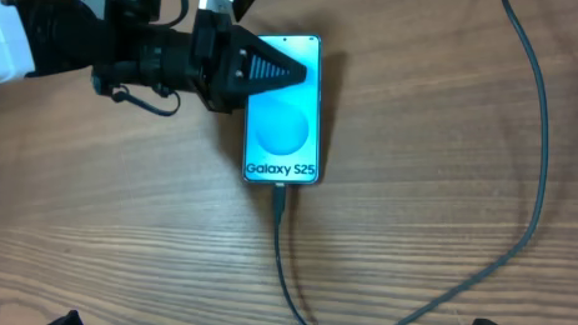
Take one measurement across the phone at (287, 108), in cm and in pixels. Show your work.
Physical size: about 7.2 cm
Edges: (247, 108), (320, 109)
Size in the image = sqrt((320 - 247)^2 + (109 - 108)^2) = 73 px
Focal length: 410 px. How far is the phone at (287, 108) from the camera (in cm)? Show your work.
Depth = focal length * physical size / size in the image = 410 * 7.2 / 73 = 40.4 cm
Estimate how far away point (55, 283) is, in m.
0.526
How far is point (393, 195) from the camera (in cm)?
33.7
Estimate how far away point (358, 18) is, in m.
0.411
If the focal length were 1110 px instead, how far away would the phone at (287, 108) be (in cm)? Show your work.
Depth = focal length * physical size / size in the image = 1110 * 7.2 / 73 = 109.5 cm
